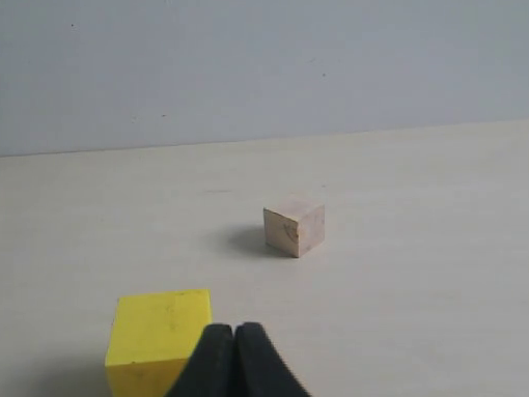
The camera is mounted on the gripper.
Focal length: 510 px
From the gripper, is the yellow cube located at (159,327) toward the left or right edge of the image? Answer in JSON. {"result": "left"}
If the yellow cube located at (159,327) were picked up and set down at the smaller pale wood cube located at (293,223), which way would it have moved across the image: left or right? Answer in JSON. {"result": "right"}
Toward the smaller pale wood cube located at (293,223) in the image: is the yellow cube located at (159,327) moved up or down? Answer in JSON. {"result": "up"}
